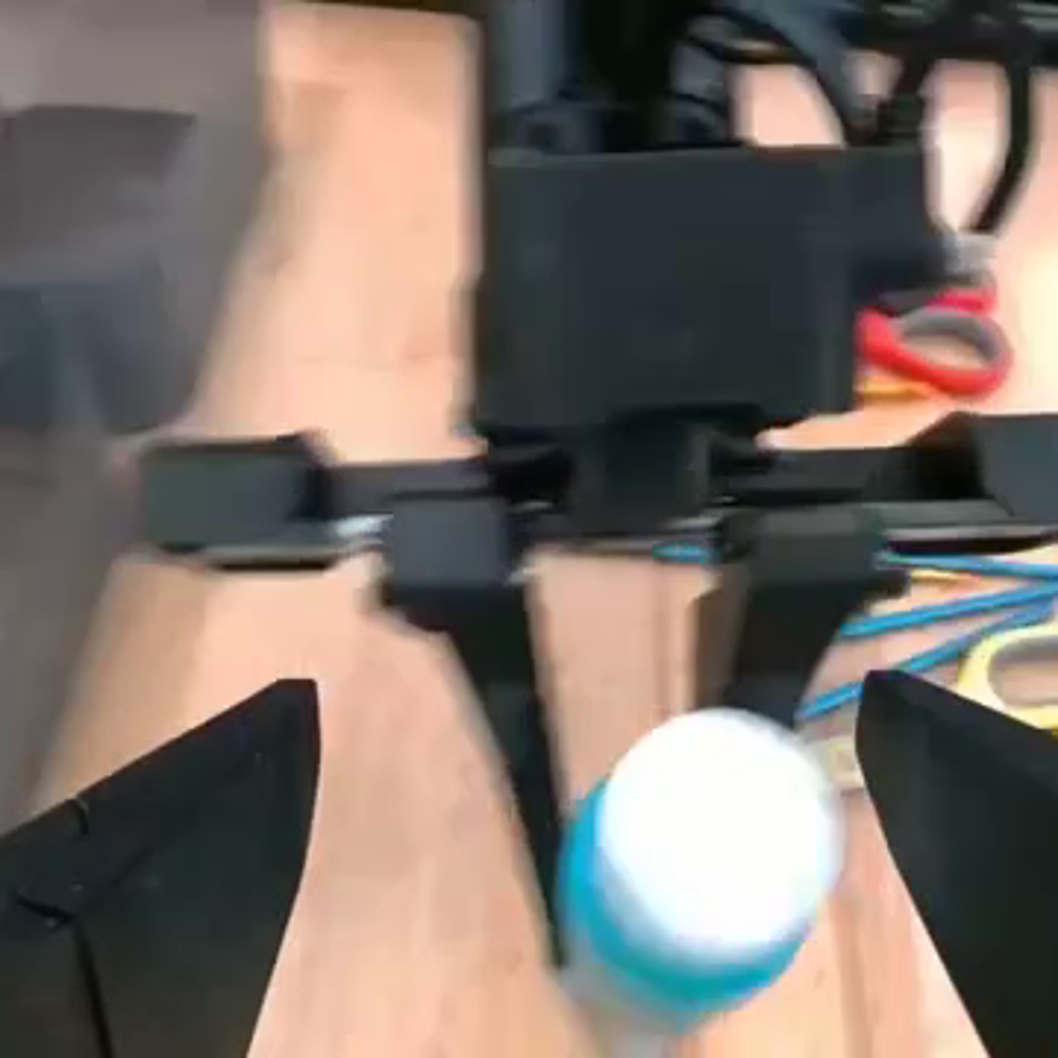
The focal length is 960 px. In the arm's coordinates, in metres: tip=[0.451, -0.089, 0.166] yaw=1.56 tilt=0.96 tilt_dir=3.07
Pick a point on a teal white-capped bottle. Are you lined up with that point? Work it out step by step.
Teal white-capped bottle: at (700, 865)
Going straight down, the gripper lands at: (487, 979)
Gap right in the picture ≈ 0.013 m
Gap up in the picture ≈ -0.017 m (measured in the arm's xy plane; from this camera angle, the point appears above the landing spot)
Picture right, in the arm's axes = (cos(yaw), sin(yaw)) = (cos(1.56), sin(1.56)) = (0.011, 1.000)
Picture up, in the arm's axes = (-sin(yaw), cos(yaw)) = (-1.000, 0.011)
Move = gap right * picture right + gap up * picture up = 0.013 * (0.011, 1.000) + (-0.017) * (-1.000, 0.011) = (0.017, 0.013) m
New position = tip + move = (0.451, -0.089) + (0.017, 0.013) = (0.468, -0.076) m
Distance to move = sqrt(0.017^2 + 0.013^2) = 0.021 m
Lined up (within 0.02 m)? 0.021 >= 0.02, so no
